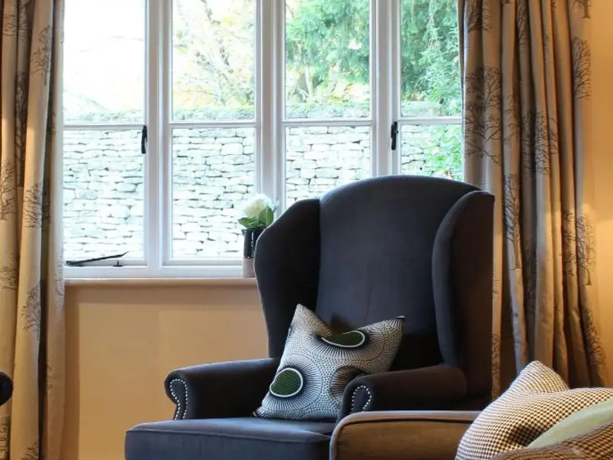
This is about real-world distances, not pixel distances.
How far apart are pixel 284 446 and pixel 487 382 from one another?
0.75m

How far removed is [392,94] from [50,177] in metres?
1.40

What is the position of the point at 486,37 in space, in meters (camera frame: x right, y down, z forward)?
(0.66, -0.71, 4.86)

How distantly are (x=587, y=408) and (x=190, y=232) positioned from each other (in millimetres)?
3253

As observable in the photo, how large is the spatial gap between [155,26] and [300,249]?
4.48ft

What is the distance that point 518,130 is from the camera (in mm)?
4840

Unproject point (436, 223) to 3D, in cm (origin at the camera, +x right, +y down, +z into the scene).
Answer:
(41, -2, 422)

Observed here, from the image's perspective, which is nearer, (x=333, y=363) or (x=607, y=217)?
(x=333, y=363)

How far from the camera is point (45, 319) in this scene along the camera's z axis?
500 centimetres

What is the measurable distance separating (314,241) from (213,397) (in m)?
0.75

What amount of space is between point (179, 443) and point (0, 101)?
189cm

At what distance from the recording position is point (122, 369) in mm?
5132

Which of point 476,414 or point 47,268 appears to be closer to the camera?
point 476,414

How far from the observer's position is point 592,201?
4.85m

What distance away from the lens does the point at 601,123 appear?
5.01 meters

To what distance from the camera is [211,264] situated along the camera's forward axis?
207 inches

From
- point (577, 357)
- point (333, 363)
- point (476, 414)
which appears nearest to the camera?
point (476, 414)

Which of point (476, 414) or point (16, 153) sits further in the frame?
point (16, 153)

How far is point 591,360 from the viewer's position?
4762 mm

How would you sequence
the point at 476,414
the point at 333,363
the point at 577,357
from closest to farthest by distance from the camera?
1. the point at 476,414
2. the point at 333,363
3. the point at 577,357

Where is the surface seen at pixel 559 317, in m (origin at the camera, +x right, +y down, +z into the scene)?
(0.91, 0.32, 4.79)

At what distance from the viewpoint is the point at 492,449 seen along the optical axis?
2.28m

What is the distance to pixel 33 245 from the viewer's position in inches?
193
